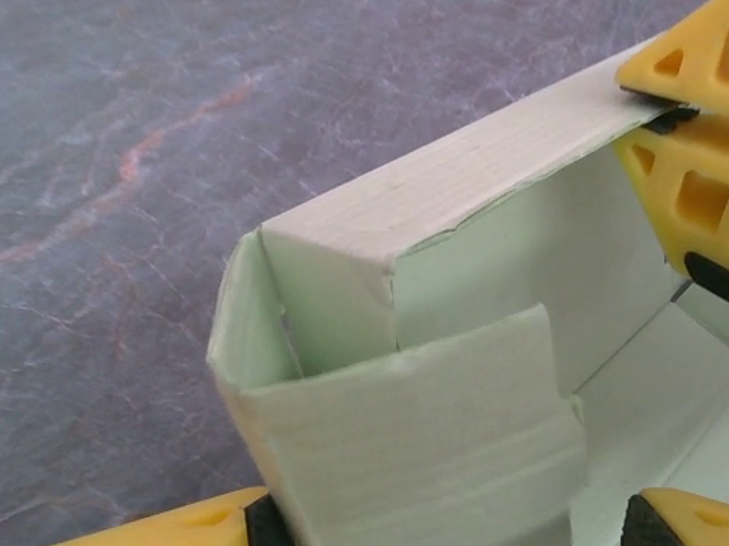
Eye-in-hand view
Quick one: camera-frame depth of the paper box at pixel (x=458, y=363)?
About 7.5 centimeters.
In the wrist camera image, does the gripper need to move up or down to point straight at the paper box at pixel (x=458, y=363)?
Up.
